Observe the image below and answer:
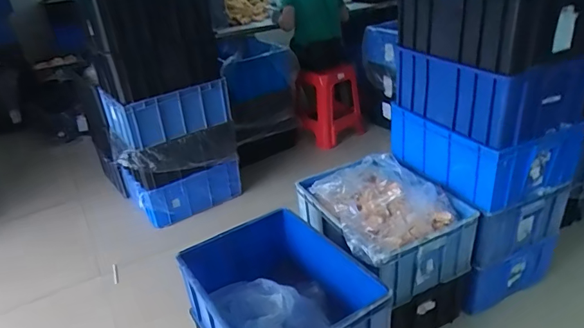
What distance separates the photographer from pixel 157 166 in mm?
2142

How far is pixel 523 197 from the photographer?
1.47 metres

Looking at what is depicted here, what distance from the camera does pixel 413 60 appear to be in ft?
5.11

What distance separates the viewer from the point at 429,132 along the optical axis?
1.56m

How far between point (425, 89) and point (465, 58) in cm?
23.3

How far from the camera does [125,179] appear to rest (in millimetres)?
2440

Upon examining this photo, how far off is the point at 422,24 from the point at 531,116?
452mm

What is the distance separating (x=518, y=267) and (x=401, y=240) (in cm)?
58.8

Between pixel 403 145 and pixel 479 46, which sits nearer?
pixel 479 46

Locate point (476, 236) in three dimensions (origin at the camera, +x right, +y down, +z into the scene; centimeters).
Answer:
(61.3, 24.3, 145.5)

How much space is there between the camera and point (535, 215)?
153.5 cm

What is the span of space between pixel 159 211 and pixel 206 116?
542mm

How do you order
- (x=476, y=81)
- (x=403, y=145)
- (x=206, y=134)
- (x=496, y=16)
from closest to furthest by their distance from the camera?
(x=496, y=16)
(x=476, y=81)
(x=403, y=145)
(x=206, y=134)

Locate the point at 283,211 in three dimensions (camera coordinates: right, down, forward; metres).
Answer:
(-0.027, 0.163, 1.484)

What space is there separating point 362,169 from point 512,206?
549 mm

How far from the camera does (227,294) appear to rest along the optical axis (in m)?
1.42

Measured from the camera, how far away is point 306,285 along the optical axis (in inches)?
57.34

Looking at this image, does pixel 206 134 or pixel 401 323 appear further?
pixel 206 134

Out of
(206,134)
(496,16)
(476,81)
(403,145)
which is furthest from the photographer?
(206,134)

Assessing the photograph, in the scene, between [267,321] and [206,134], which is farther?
[206,134]

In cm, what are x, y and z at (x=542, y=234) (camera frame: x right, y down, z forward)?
(91.6, 25.8, 159.9)

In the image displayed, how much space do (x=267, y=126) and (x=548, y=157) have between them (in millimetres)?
1752

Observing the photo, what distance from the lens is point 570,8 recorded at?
3.960 ft
